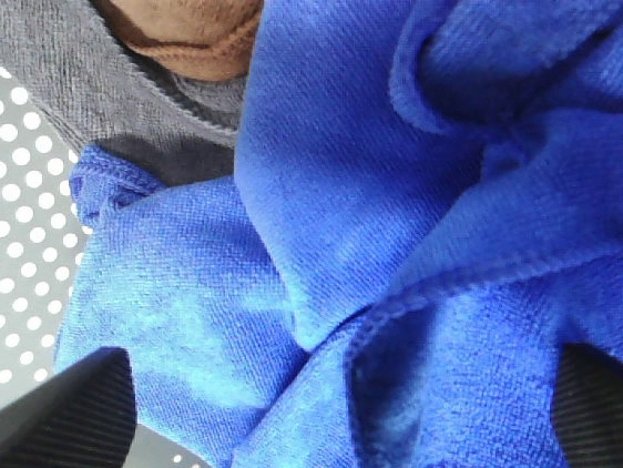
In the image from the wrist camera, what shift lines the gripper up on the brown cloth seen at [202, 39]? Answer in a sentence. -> The alignment correction needed for the brown cloth seen at [202, 39] in the gripper's own frame is 3.8 cm left and 7.1 cm up.
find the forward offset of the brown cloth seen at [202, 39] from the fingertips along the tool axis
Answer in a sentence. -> The forward distance from the fingertips along the tool axis to the brown cloth seen at [202, 39] is 6.0 cm.
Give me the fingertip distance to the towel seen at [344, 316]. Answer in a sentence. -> From the end effector fingertips to the towel seen at [344, 316] it is 3.6 cm.
